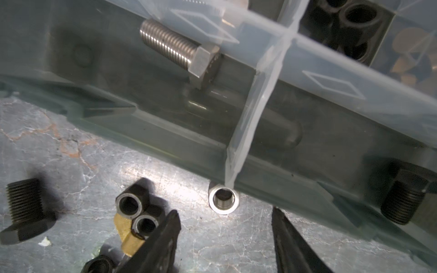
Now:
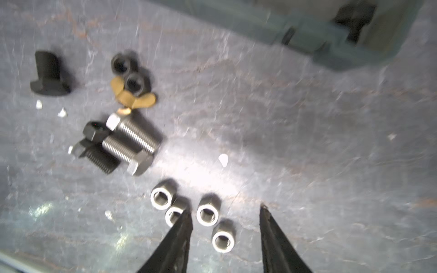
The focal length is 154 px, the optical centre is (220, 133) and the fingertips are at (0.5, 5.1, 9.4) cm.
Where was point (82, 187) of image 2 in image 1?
out of view
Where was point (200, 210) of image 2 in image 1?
out of view
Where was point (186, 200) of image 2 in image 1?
out of view
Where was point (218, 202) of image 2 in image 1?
out of view
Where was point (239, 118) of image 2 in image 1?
[271, 254]
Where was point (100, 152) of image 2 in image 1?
out of view
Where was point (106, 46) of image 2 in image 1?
[107, 169]
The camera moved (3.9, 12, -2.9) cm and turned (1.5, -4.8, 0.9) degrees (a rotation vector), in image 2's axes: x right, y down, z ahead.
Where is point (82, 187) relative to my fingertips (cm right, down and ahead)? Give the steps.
In image 1: out of view, so can't triangulate
Depth: about 19.0 cm
Right of the camera: about -17.1 cm
Down from the camera: about 6.3 cm
Offset = (right, down, depth) - fingertips = (-17.1, 6.3, 19.0) - (0.5, 5.1, 9.4) = (-17.6, 1.2, 9.6) cm
Would closing now pinch that exact spot? no
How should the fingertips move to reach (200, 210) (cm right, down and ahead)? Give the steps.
In image 1: out of view, so can't triangulate
Depth: about 16.6 cm
Right of the camera: about -2.1 cm
Down from the camera: about 7.8 cm
Offset = (right, down, depth) - fingertips = (-2.1, 7.8, 16.6) - (0.5, 5.1, 9.4) = (-2.6, 2.7, 7.2) cm
Would closing now pinch that exact spot? no
